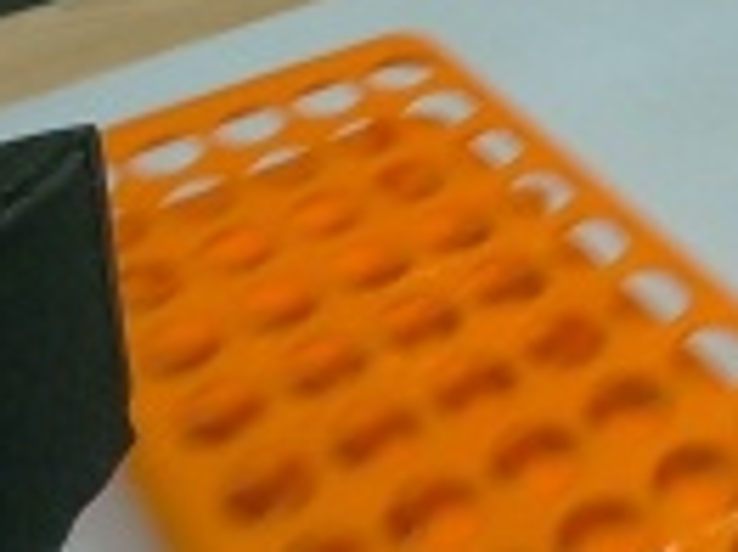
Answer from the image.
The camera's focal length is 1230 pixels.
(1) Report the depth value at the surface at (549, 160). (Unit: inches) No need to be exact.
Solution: roughly 12 inches
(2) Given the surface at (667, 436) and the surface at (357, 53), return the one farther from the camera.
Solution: the surface at (357, 53)
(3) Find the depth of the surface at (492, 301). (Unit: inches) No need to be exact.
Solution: roughly 11 inches
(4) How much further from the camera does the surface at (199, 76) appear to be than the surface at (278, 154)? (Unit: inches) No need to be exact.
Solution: roughly 5 inches
